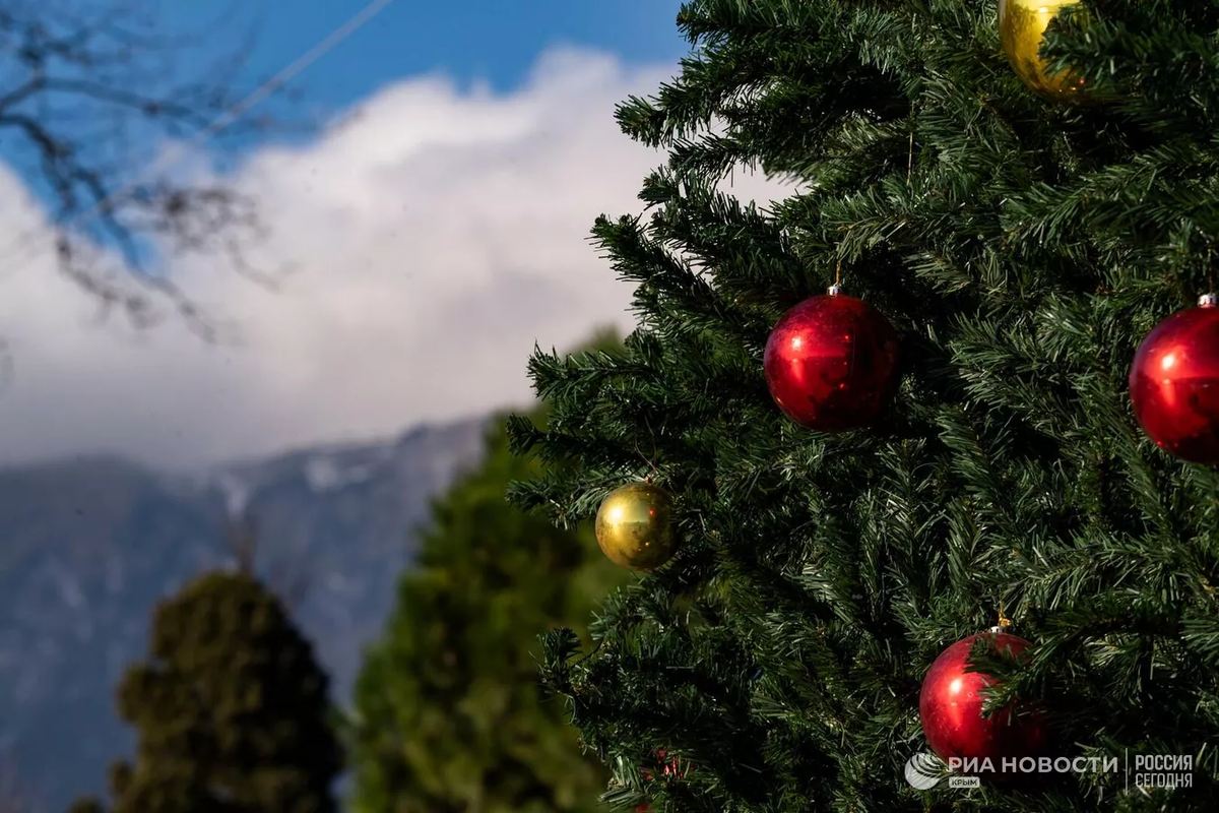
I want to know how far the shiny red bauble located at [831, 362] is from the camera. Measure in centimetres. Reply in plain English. The distance between the lens and the shiny red bauble located at [831, 362] is 207 centimeters.
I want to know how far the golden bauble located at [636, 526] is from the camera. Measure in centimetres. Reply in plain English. The distance between the lens and the golden bauble located at [636, 526] is 237 centimeters.
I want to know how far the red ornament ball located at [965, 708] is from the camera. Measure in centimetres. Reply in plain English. The distance between the lens and the red ornament ball located at [965, 708] is 194 centimeters.
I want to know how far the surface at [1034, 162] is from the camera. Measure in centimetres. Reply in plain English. The distance between the lens and the surface at [1034, 162] is 213 centimeters.
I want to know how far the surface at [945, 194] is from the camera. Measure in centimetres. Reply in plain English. The distance between the lens and the surface at [945, 194] is 213 centimeters.
